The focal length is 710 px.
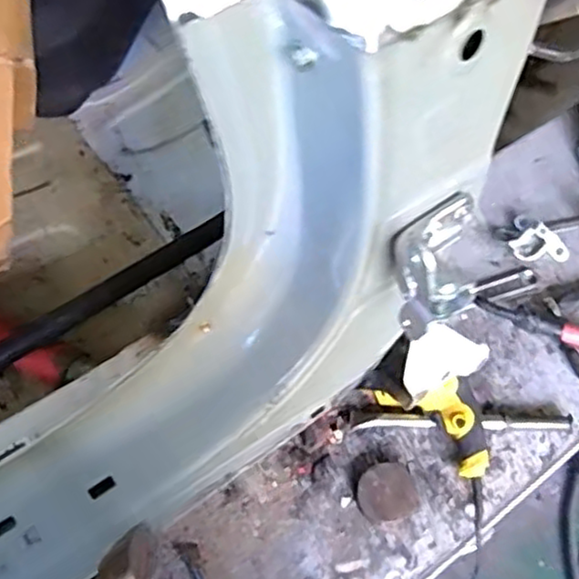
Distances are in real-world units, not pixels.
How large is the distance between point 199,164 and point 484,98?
48.8cm

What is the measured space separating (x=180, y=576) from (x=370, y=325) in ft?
1.88

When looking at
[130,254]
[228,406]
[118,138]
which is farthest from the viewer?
[118,138]

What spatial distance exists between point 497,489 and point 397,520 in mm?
151

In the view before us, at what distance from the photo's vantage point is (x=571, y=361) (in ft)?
3.57

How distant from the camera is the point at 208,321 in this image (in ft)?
1.89

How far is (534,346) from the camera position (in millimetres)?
1113

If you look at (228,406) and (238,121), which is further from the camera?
(228,406)

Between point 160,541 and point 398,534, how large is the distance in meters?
0.32

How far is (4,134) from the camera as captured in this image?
24.61 inches

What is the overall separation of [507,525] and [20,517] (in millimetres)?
1160

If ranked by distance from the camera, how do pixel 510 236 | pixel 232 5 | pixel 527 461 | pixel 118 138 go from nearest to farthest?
1. pixel 232 5
2. pixel 118 138
3. pixel 527 461
4. pixel 510 236

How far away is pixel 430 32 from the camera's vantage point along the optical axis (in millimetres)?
364

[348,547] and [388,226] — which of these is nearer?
[388,226]

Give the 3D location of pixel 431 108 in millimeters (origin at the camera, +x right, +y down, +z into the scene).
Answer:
(86, -109, 416)

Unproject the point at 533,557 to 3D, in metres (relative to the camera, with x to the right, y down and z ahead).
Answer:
(0.502, 0.551, 1.424)

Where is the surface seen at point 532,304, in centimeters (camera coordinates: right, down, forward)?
(40.6, 2.5, 114.8)

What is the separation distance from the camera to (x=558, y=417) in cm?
102.2

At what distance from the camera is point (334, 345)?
1.852 feet

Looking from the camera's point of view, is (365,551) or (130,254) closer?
(130,254)

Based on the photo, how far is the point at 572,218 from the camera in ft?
4.06

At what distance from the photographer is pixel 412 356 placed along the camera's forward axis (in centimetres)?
68.4

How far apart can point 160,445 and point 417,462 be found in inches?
21.46
